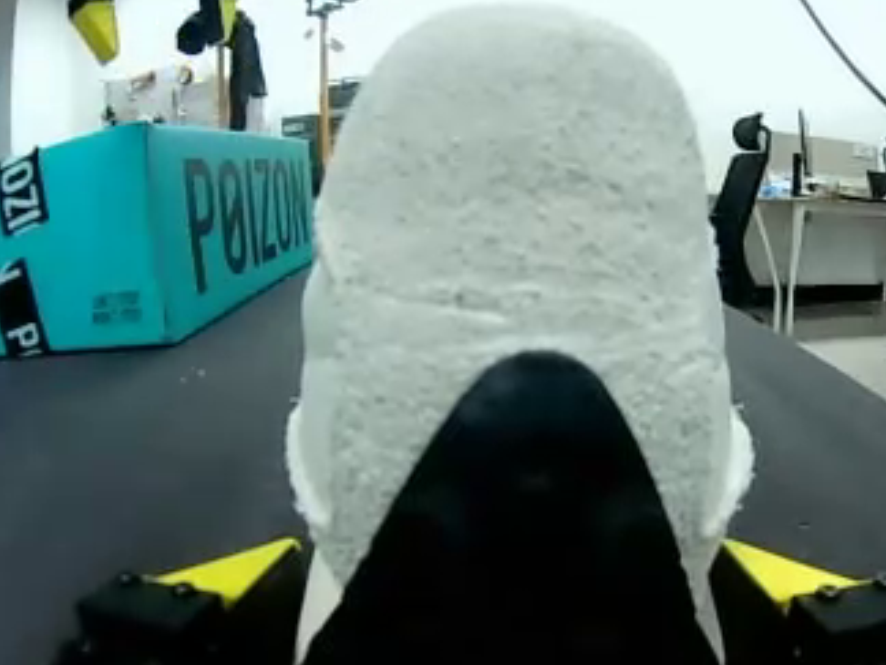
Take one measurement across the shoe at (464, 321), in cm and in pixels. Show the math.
Actual size ≈ 5.8 cm
Opposite edges: (301, 315), (722, 332)
Apparent size = √((722 - 301)² + (332 - 315)²) = 421 px
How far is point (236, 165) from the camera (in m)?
0.46
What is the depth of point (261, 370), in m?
0.30
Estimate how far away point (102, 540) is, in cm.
14.6
